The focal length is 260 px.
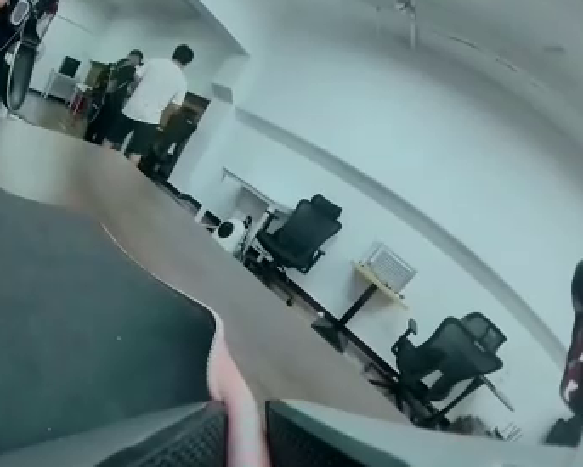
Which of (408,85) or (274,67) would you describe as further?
(274,67)

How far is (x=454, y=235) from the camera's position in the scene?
2.189m

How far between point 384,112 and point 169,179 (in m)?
2.770

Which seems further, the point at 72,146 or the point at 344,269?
the point at 344,269

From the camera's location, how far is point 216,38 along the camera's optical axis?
3137mm

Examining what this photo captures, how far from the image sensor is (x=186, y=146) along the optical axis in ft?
10.603

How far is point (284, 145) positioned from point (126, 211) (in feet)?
9.052

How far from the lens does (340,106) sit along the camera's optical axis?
2596mm

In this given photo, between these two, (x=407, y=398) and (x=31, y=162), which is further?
(x=407, y=398)

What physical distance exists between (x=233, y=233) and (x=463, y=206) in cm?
204.5

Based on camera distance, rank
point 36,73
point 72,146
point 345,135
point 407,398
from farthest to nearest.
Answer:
point 36,73, point 345,135, point 407,398, point 72,146

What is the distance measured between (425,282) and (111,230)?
2.529m

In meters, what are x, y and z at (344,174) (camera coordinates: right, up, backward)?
(0.533, 0.597, -2.622)

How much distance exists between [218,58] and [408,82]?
2.380 m

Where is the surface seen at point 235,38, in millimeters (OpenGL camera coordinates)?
(-513, 2189, -2505)

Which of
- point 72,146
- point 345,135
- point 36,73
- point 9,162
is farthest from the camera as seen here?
point 36,73

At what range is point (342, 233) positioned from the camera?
2.586m

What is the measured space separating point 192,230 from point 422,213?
93.49 inches

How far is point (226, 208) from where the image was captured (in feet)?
10.098

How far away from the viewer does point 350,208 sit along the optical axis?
2.574 metres

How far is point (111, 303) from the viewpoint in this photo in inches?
5.62

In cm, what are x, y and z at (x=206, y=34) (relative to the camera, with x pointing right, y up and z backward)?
(-107.2, 294.7, -318.6)

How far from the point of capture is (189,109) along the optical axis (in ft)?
9.690
